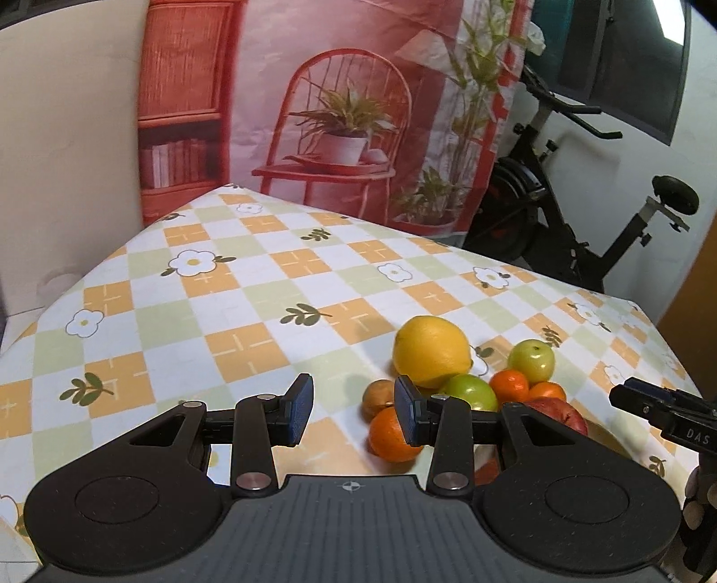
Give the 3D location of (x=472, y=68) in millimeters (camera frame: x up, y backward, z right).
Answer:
(800, -883, 411)

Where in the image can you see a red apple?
[560, 415]

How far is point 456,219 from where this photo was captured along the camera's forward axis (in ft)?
4.312

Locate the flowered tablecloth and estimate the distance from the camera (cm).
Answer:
(251, 305), 31.3 cm

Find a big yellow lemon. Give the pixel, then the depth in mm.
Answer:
[431, 350], 242 mm

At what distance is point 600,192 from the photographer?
1.136 m

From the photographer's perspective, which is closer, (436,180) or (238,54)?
(238,54)

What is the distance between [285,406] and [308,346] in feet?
0.589

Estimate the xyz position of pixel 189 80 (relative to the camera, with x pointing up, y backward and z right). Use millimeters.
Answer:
(474, -535, -345)

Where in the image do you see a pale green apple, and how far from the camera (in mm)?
(531, 359), 269 mm

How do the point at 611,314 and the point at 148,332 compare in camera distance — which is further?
the point at 611,314

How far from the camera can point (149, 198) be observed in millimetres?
647

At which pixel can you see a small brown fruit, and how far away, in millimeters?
(377, 397), 226 millimeters

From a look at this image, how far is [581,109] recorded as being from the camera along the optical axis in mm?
777

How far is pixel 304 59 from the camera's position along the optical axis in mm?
642

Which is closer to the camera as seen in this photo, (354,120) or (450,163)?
(354,120)

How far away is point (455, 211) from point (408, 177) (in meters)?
0.324

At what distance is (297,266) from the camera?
0.385 m

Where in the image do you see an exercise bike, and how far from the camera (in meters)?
(547,198), 1.157 meters

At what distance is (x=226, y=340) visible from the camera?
270mm

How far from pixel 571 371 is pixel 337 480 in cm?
36.4

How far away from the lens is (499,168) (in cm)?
127.2

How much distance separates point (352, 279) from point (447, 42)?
0.926m
